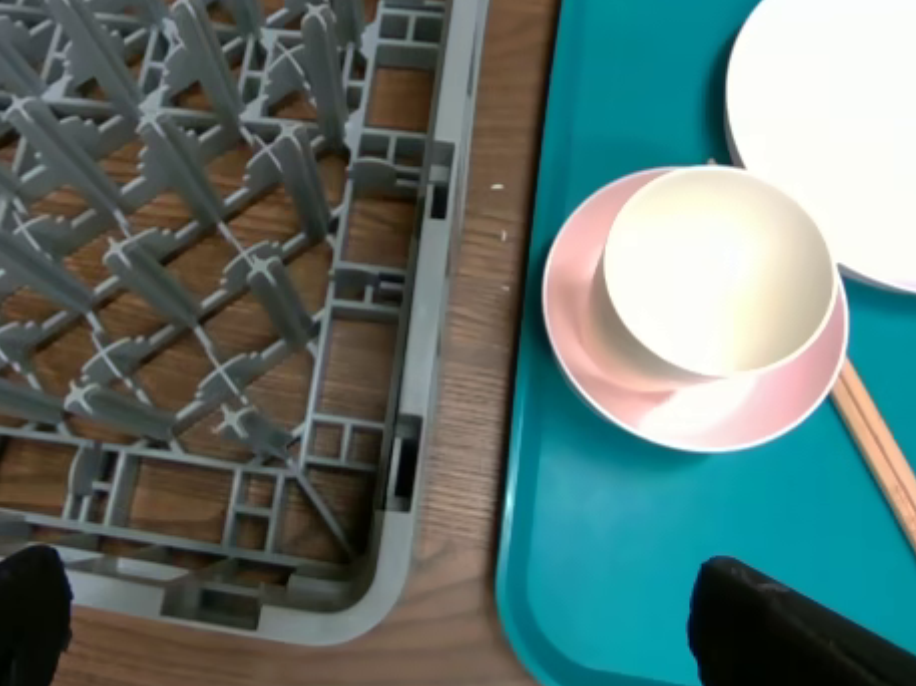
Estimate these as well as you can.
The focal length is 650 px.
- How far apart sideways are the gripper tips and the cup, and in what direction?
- Probably 11.7 cm right.
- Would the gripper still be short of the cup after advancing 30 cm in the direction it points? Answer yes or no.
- no
